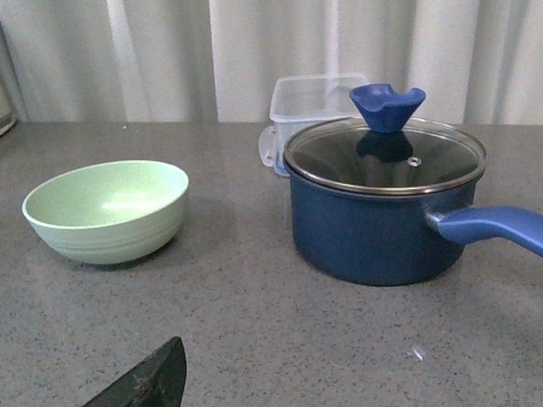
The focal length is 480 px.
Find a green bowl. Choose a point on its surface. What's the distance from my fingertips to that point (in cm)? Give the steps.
Where the fingertips would meet: pixel (373, 350), depth ≈ 10.0 cm
Green bowl: pixel (102, 213), depth ≈ 46.8 cm
Forward = object depth - fingertip depth = 46.8 - 10.0 = 36.8 cm
Right of the fingertips ≈ -23.6 cm
Down from the fingertips ≈ -5.1 cm
Total distance = √(forward² + right² + down²) = √(36.8² + (-23.6)² + (-5.1)²) = 44.0 cm
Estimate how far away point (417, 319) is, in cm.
35.8
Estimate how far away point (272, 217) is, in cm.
49.4
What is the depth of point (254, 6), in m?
0.68
